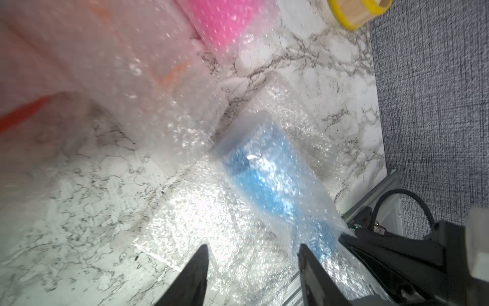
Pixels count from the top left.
With 0.3 meters more along my pointing direction, would I still be short of the bubble wrap seen at <230, 22>? Write 1 for yes and 0 for no.
Answer:
0
On which side, left or right, of the fingers is the bubble wrap seen at <230, 22>?
Answer:
Left, judging by the image.
Tell me whether the bubble wrap seen at <230, 22> is above or below the gripper axis in the wrist view, and how far. Use meters. Round it.
Answer:
Should be 0.12 meters up.
